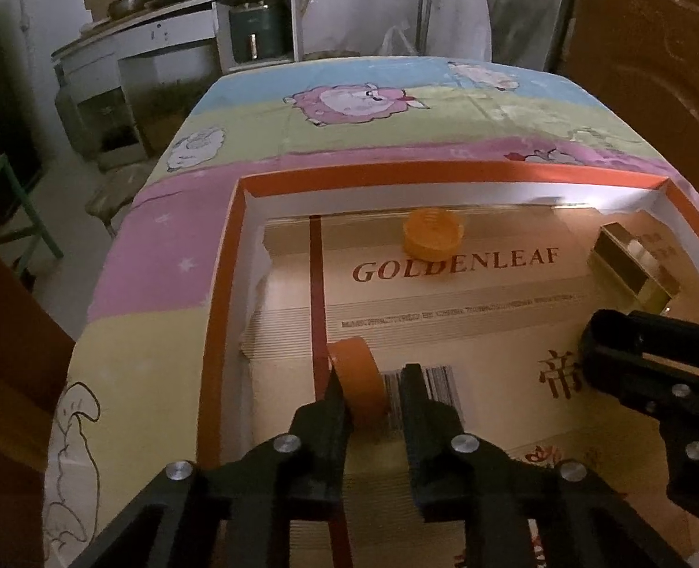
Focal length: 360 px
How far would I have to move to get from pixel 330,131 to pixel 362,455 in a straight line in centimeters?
24.0 centimeters
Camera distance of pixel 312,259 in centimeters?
17.4 centimeters
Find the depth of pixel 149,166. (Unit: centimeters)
147.9 centimeters
